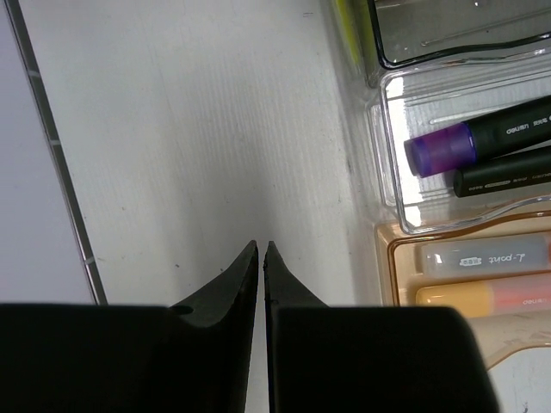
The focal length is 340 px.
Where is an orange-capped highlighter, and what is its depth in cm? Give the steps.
Location: (527, 292)
Edges: (482, 280), (486, 315)
Span in pixels = √((486 - 482)² + (315 - 280)²) = 35 px
True span ≈ 2.2 cm
Distance from the camera = focal length × true span / span in pixels = 340 × 2.2 / 35 = 21.4 cm
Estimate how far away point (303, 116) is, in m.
0.23
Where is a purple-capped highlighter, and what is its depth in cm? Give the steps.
Location: (519, 126)
Edges: (476, 118), (488, 158)
Span in pixels = √((488 - 476)² + (158 - 118)²) = 42 px
True span ≈ 2.6 cm
Distance from the camera = focal length × true span / span in pixels = 340 × 2.6 / 42 = 21.0 cm
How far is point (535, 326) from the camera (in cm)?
20.9
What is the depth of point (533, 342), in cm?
19.3
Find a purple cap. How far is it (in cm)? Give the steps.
Location: (444, 150)
Edges: (434, 132), (446, 169)
Span in pixels = √((446 - 434)² + (169 - 132)²) = 39 px
True span ≈ 2.5 cm
Distance from the camera = focal length × true span / span in pixels = 340 × 2.5 / 39 = 21.8 cm
